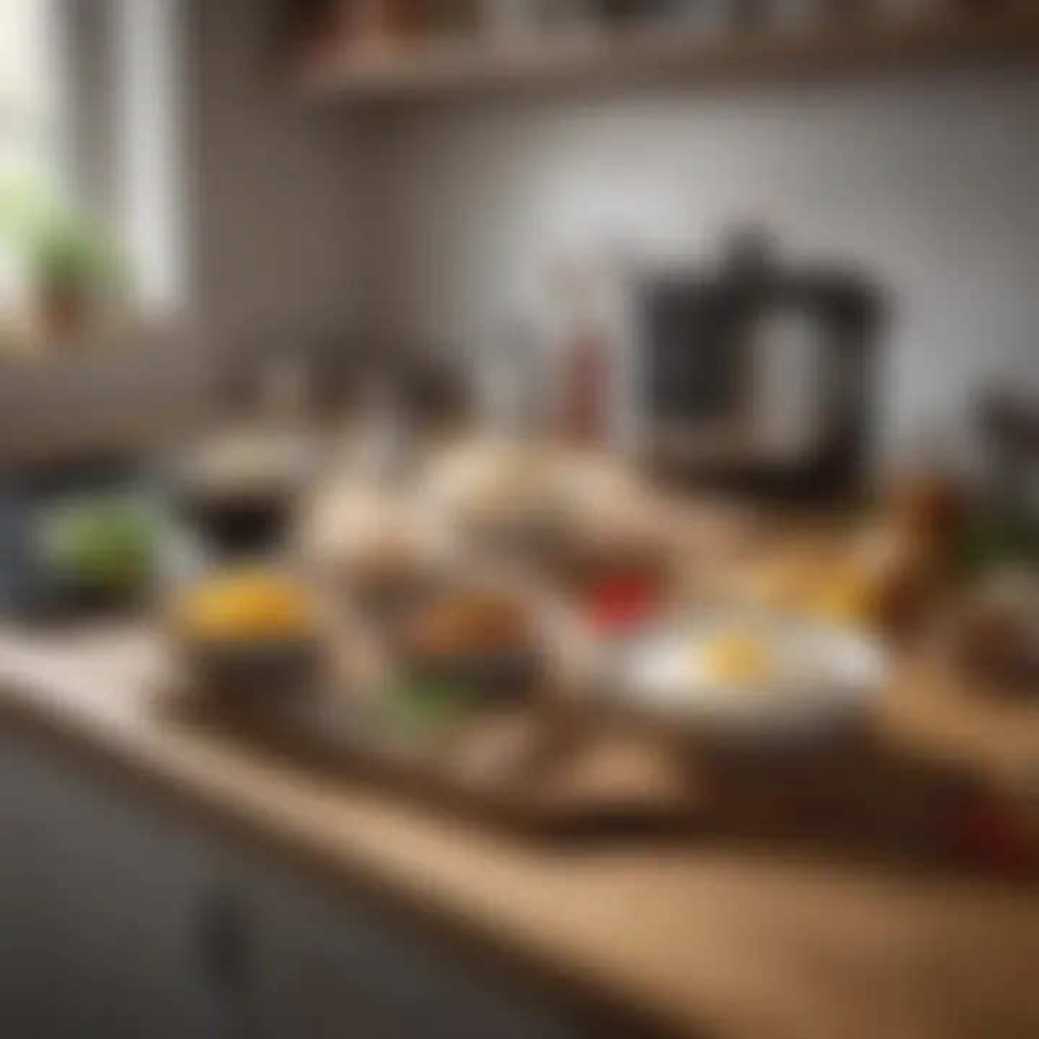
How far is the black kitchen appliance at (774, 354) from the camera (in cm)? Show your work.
Edge pixels: (759, 236), (759, 500)
Actual span ≈ 28.3 cm
Span in pixels = 500 - 236 = 264 px
Focal length ≈ 1820 px
Distance = focal length · actual span / span in pixels = 1820 · 28.3 / 264 = 195.1 cm
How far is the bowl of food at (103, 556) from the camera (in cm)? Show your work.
Edge pixels: (32, 541), (158, 541)
Actual span ≈ 11.4 cm
Span in pixels = 158 - 32 = 126 px
Distance = focal length · actual span / span in pixels = 1820 · 11.4 / 126 = 164.7 cm
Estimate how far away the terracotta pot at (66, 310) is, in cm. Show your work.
Edge pixels: (65, 284), (65, 343)
Actual span ≈ 7.6 cm
Span in pixels = 343 - 284 = 59 px
Distance = focal length · actual span / span in pixels = 1820 · 7.6 / 59 = 234.4 cm
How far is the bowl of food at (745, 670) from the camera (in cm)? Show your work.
Edge pixels: (609, 671), (882, 680)
Actual span ≈ 18.9 cm
Span in pixels = √((882 - 609)² + (680 - 671)²) = 273 px
Distance = focal length · actual span / span in pixels = 1820 · 18.9 / 273 = 126.0 cm
